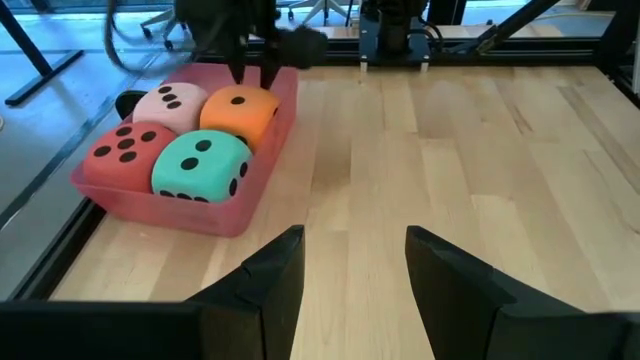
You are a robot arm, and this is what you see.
Is it the pink-red tray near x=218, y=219 or the orange die that's closer to the gripper fingers?

the pink-red tray

